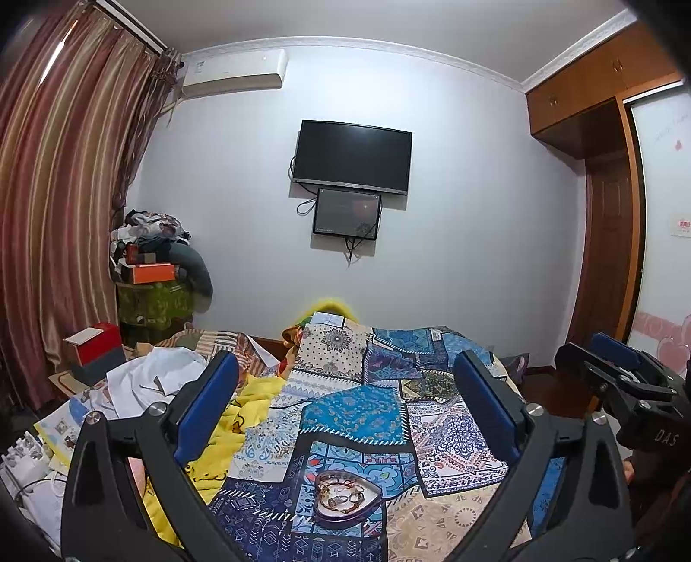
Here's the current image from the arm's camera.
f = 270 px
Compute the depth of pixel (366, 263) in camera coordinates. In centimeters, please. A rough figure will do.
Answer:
173 cm
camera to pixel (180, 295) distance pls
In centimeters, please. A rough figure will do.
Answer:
149 cm
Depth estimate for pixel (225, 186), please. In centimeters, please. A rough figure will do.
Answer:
164 cm
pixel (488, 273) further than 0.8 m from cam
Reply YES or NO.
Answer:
YES
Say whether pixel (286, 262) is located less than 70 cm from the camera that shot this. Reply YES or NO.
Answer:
NO
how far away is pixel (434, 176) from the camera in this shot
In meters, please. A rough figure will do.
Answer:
1.65 m
